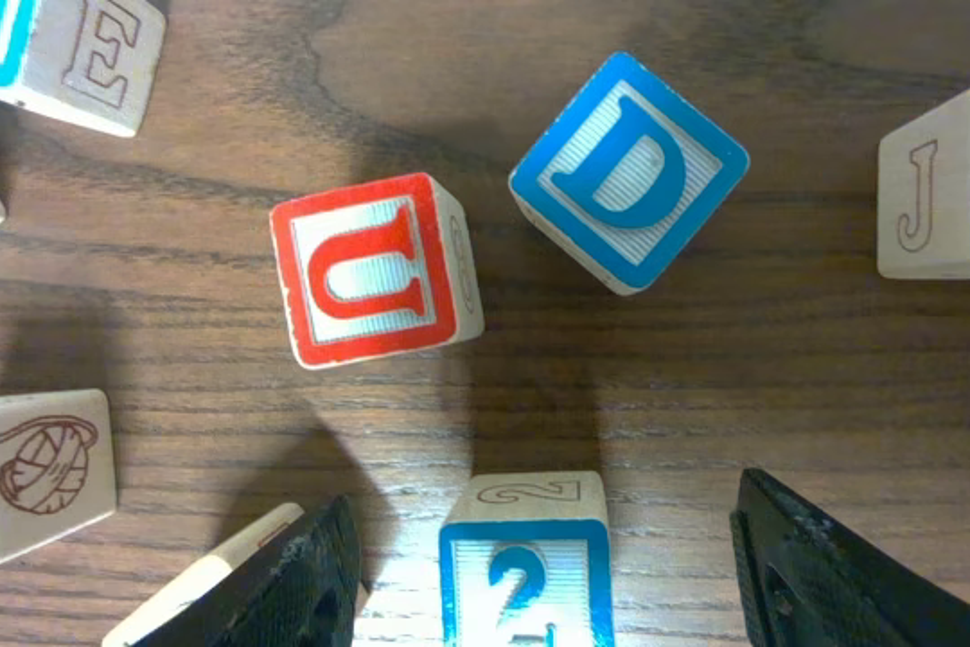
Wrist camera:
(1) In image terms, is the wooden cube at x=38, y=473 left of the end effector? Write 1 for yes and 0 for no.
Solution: 1
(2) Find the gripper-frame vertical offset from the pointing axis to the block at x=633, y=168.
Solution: Go 5 cm up.
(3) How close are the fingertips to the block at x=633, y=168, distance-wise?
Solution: Looks like 6 cm.
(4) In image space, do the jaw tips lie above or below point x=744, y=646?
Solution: The jaw tips appear above point x=744, y=646 in the camera image.
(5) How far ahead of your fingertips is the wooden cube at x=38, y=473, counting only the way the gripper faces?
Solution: That'd be 2 cm.
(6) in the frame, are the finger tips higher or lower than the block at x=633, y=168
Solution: The finger tips are lower in the frame.
